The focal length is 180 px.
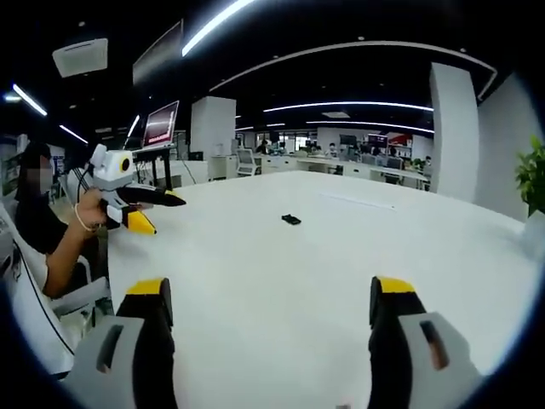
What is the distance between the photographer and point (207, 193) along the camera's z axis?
56.6 cm

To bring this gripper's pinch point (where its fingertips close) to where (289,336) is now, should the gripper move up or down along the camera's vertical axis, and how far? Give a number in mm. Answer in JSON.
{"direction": "down", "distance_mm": 51}

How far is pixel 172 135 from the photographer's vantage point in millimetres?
768

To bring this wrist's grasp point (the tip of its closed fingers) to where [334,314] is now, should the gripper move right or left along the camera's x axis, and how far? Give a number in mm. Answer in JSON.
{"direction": "right", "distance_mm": 46}

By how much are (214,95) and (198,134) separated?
1302 mm

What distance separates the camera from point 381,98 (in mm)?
3423

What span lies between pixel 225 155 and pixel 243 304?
15.112 feet

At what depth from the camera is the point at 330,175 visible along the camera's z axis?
1.002 meters

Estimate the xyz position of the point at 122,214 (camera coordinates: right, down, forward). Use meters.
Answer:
(-0.225, 0.015, 0.201)

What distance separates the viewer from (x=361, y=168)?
2.254m

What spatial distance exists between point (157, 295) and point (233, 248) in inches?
6.96

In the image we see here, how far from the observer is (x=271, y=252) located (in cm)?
24.2

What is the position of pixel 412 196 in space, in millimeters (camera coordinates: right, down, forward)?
(589, -32, 582)

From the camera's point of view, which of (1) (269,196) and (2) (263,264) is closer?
(2) (263,264)

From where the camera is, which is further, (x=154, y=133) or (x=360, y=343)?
(x=154, y=133)

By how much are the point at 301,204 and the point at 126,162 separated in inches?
16.12

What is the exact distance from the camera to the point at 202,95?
4.303 metres

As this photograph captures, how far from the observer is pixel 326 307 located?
0.145 metres

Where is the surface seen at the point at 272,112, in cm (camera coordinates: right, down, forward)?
(1.1, -303.9, 539.1)

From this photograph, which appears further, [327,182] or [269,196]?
[327,182]

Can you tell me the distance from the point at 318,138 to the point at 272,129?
154.9 cm

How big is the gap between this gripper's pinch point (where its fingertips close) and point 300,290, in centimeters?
5.8

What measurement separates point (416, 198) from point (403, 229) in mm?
426

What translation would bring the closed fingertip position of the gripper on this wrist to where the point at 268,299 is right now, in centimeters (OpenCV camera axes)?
(-1.4, 3.8, 3.1)

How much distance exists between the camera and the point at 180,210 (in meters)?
0.399

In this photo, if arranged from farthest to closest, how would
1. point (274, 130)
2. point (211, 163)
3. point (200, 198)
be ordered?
point (274, 130) → point (211, 163) → point (200, 198)

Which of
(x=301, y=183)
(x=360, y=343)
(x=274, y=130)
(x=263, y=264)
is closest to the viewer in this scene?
(x=360, y=343)
